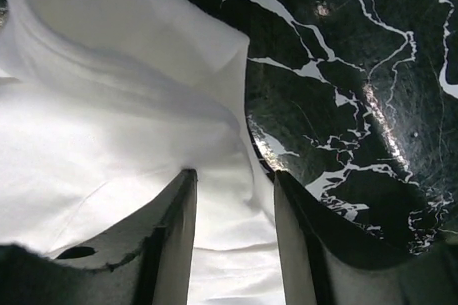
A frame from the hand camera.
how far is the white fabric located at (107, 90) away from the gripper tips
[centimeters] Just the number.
5.6
